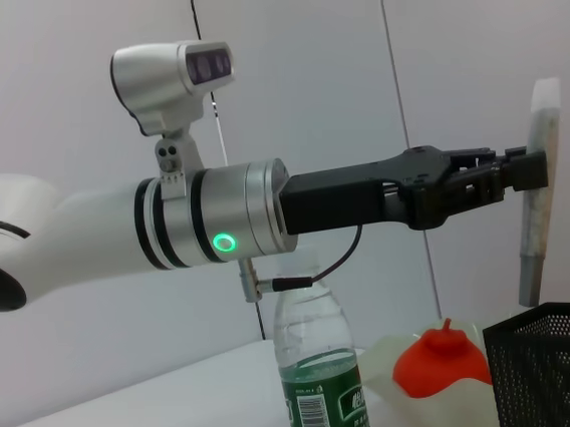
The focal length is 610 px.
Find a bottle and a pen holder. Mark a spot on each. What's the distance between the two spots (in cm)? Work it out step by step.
Bottle: at (315, 353), depth ≈ 43.9 cm
Pen holder: at (565, 365), depth ≈ 33.0 cm
Offset in the image plane ≈ 13.8 cm
Depth offset = 43.9 - 33.0 = 10.9 cm
Total distance = √(offset in the image plane² + depth offset²) = √(13.8² + 10.9²) = 17.6 cm
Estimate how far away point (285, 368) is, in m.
0.448
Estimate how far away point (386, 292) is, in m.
0.760
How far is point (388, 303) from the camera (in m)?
0.762
